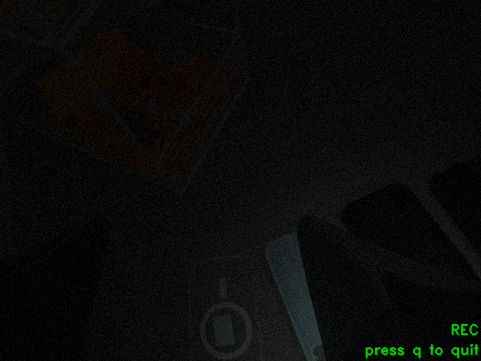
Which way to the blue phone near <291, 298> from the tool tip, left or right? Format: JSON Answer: {"answer": "right"}
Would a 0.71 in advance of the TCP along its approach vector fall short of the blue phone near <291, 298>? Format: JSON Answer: {"answer": true}
